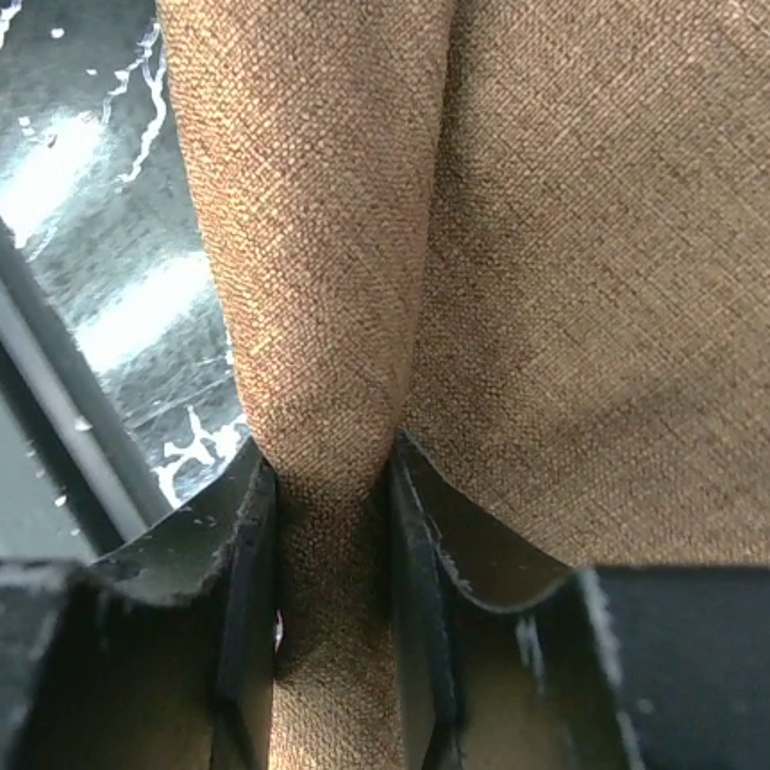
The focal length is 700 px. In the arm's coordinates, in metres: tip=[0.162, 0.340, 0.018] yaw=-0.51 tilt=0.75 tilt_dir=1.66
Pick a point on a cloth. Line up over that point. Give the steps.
Cloth: at (549, 181)
Going straight down, the gripper lands at: (349, 430)
Offset right in the picture ≈ 0.042 m
Offset up in the picture ≈ 0.054 m
Picture right, in the arm's axes = (cos(yaw), sin(yaw)) = (cos(-0.51), sin(-0.51)) = (0.873, -0.488)
Picture up, in the arm's axes = (-sin(yaw), cos(yaw)) = (0.488, 0.873)
Move = offset right * picture right + offset up * picture up = 0.042 * (0.873, -0.488) + 0.054 * (0.488, 0.873) = (0.063, 0.027) m
Target = tip + move = (0.162, 0.340) + (0.063, 0.027) = (0.225, 0.367) m
Distance to move = sqrt(0.063^2 + 0.027^2) = 0.069 m
Already lined up (within 0.02 m)? 0.069 >= 0.02, so no
